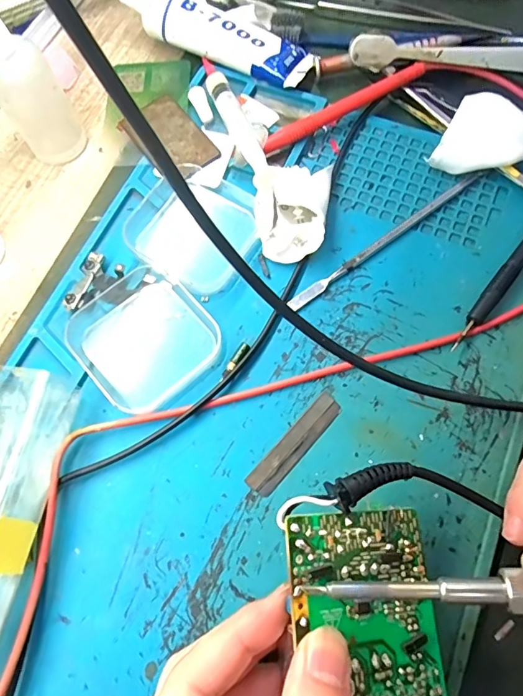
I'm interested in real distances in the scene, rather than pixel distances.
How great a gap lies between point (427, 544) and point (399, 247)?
0.15 meters

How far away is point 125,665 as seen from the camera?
0.621 feet

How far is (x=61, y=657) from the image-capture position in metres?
0.19

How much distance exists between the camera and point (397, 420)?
21.8 centimetres

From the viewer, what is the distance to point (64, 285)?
0.25 metres

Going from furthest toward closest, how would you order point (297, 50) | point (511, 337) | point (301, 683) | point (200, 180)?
1. point (297, 50)
2. point (200, 180)
3. point (511, 337)
4. point (301, 683)

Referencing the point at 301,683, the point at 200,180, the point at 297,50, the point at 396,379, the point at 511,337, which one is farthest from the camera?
the point at 297,50

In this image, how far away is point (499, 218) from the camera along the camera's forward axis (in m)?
0.25

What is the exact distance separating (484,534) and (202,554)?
12.5cm

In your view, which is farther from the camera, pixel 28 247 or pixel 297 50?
pixel 297 50

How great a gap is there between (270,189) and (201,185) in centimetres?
4.0

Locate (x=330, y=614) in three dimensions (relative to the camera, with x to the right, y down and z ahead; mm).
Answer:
(25, 94, 160)

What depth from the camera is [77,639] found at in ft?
0.64

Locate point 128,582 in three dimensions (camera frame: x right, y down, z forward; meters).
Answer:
(-0.059, 0.104, 0.200)

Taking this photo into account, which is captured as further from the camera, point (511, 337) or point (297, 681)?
point (511, 337)

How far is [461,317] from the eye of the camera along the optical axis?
0.770 feet

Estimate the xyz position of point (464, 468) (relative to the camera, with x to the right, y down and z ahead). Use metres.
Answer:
(0.094, 0.056, 0.209)

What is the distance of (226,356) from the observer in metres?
0.23

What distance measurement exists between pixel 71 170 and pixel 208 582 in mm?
250

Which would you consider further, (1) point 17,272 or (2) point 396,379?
(1) point 17,272

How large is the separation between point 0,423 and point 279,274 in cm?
15.0

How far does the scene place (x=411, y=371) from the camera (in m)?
0.23

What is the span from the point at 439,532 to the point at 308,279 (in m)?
0.14
